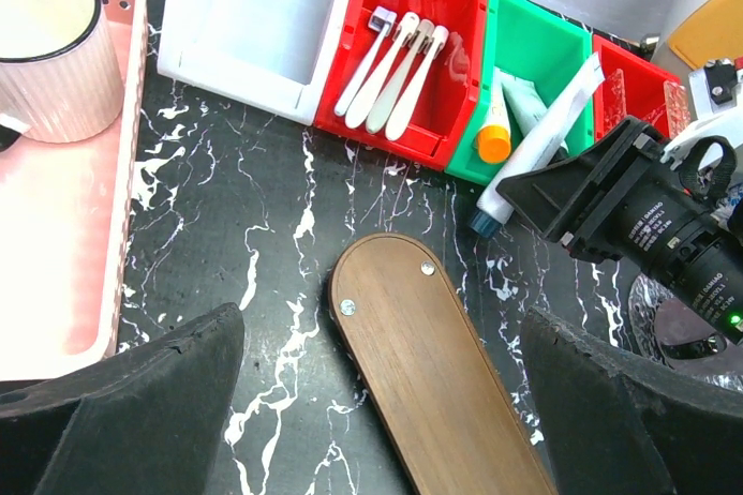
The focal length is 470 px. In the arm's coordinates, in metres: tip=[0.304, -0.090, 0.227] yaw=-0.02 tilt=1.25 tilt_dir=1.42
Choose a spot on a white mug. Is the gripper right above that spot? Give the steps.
White mug: pixel (28, 53)
Going straight down, the gripper lands at: (277, 378)
Error right in the image: about -0.162 m
Error up in the image: about 0.155 m
Image right, in the arm's axes = (cos(yaw), sin(yaw)) = (cos(-0.02), sin(-0.02)) = (1.000, -0.020)
Image up, in the arm's axes = (-sin(yaw), cos(yaw)) = (0.020, 1.000)
Move = error right * image right + error up * image up = -0.162 * (1.000, -0.020) + 0.155 * (0.020, 1.000) = (-0.159, 0.158) m
Target = tip + move = (0.304, -0.090) + (-0.159, 0.158) = (0.145, 0.068) m
Length of the move = sqrt((-0.159)^2 + 0.158^2) = 0.224 m
Lined up (within 0.02 m)? 0.224 >= 0.02, so no
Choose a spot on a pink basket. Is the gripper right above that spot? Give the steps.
Pink basket: pixel (34, 198)
Going straight down, the gripper lands at: (277, 378)
Error right in the image: about -0.172 m
Error up in the image: about 0.110 m
Image right, in the arm's axes = (cos(yaw), sin(yaw)) = (cos(-0.02), sin(-0.02)) = (1.000, -0.020)
Image up, in the arm's axes = (-sin(yaw), cos(yaw)) = (0.020, 1.000)
Move = error right * image right + error up * image up = -0.172 * (1.000, -0.020) + 0.110 * (0.020, 1.000) = (-0.170, 0.113) m
Target = tip + move = (0.304, -0.090) + (-0.170, 0.113) = (0.134, 0.023) m
Length of the move = sqrt((-0.170)^2 + 0.113^2) = 0.204 m
Lined up (within 0.02 m)? 0.204 >= 0.02, so no
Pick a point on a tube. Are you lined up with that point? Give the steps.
Tube: pixel (539, 145)
Going straight down, the gripper lands at: (277, 378)
Error right in the image: about 0.187 m
Error up in the image: about 0.189 m
Image right, in the arm's axes = (cos(yaw), sin(yaw)) = (cos(-0.02), sin(-0.02)) = (1.000, -0.020)
Image up, in the arm's axes = (-sin(yaw), cos(yaw)) = (0.020, 1.000)
Move = error right * image right + error up * image up = 0.187 * (1.000, -0.020) + 0.189 * (0.020, 1.000) = (0.191, 0.185) m
Target = tip + move = (0.304, -0.090) + (0.191, 0.185) = (0.495, 0.095) m
Length of the move = sqrt(0.191^2 + 0.185^2) = 0.266 m
Lined up (within 0.02 m)? 0.266 >= 0.02, so no
